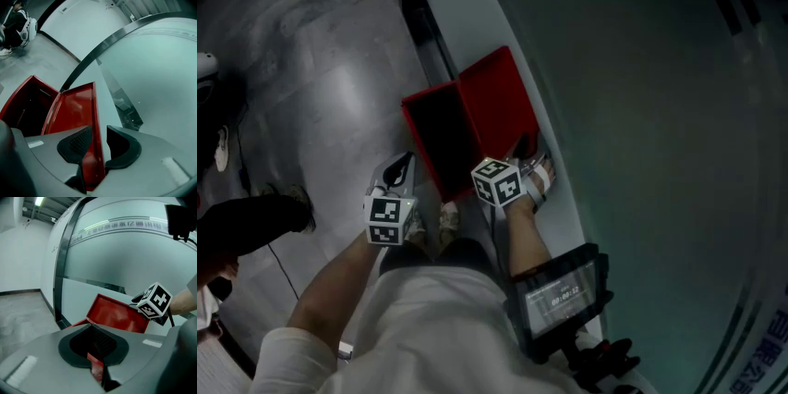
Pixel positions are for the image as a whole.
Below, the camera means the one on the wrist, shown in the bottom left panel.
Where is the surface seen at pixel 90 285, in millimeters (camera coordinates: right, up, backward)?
(-73, 92, -512)

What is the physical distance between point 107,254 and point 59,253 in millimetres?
675

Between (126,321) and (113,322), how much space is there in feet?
0.249

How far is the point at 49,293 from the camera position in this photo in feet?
3.169

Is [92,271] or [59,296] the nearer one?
[92,271]

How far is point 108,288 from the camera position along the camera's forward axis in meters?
0.432

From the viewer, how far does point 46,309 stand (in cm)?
101.0

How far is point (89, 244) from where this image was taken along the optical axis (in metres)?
0.468

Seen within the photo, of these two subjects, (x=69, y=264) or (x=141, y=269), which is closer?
(x=141, y=269)

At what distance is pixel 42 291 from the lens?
134.5cm

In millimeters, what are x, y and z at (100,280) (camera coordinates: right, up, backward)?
(15, 122, -460)

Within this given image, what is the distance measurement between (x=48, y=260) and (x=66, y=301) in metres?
1.218

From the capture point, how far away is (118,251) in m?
0.364

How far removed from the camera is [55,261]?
2.044 ft

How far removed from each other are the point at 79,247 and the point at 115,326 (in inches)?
32.54

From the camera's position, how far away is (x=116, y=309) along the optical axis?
33.9 centimetres

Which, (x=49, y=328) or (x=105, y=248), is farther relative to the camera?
(x=49, y=328)
